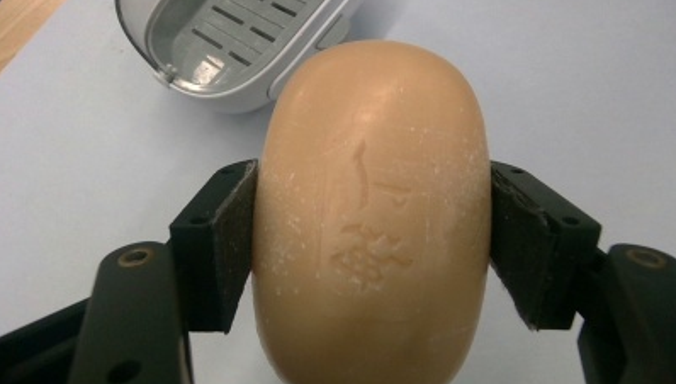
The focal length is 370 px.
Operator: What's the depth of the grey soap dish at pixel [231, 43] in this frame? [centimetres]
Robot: around 17.8 cm
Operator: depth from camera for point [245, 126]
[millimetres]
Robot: around 214 mm
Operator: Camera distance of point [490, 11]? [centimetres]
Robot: around 21.4 cm
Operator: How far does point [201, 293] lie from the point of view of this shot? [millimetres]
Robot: around 76 mm
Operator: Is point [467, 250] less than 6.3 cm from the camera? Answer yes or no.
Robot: no
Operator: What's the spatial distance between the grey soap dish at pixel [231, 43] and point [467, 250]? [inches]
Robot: around 5.9 in
